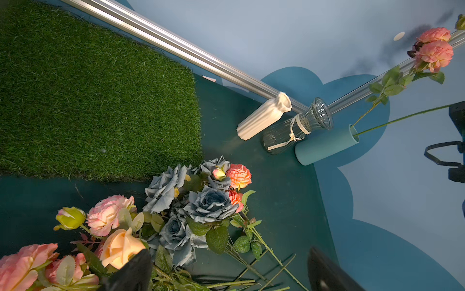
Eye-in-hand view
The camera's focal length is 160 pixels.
(1) The gripper tips — how far from the white ribbed vase at [267, 114]?
[A] 396 mm
[B] 711 mm
Solution: [A]
